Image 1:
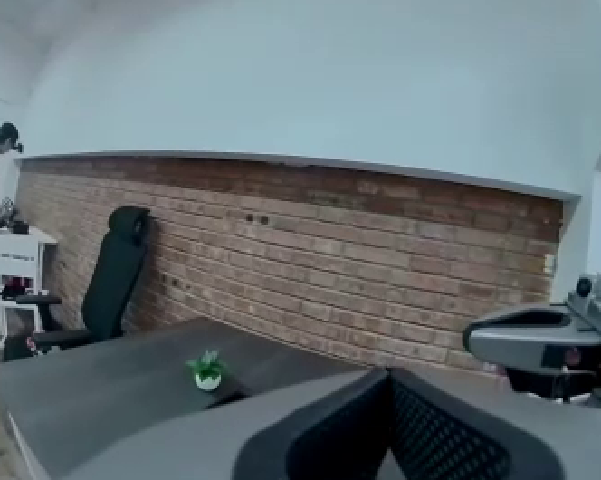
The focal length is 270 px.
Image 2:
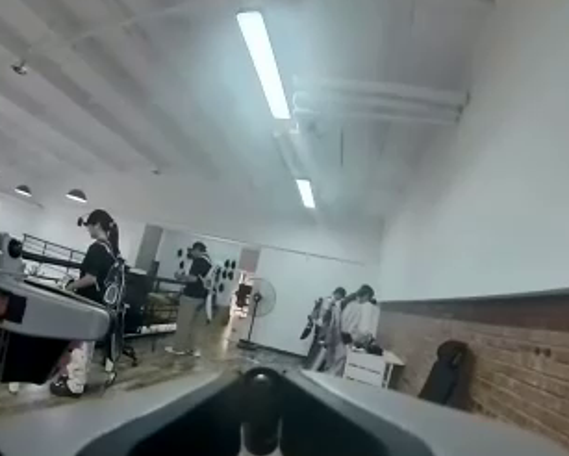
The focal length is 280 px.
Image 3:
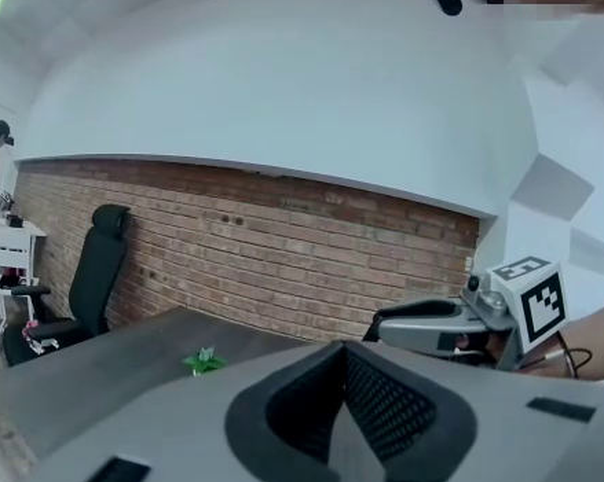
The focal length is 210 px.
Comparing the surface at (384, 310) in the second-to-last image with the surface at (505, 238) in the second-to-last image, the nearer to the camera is the surface at (505, 238) in the second-to-last image.
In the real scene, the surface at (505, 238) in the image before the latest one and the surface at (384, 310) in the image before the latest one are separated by 3800 mm, point to point.
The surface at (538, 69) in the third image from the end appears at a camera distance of 545 mm.
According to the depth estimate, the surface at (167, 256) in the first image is 1364 mm from the camera.
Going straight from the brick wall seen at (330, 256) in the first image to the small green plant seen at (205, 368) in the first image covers 532 mm.
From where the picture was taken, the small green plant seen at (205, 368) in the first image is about 645 mm away.
